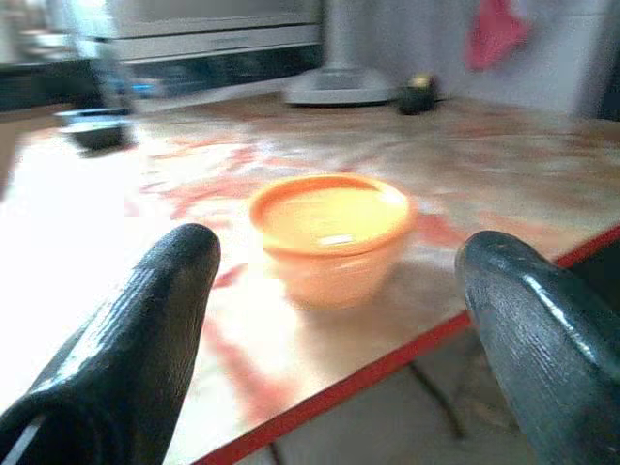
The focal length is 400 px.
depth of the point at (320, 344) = 24.7 centimetres.
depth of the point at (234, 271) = 32.0 centimetres.
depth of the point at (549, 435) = 6.7 centimetres.
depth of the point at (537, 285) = 7.2 centimetres.
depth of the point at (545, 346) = 6.8 centimetres.
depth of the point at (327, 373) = 22.7 centimetres.
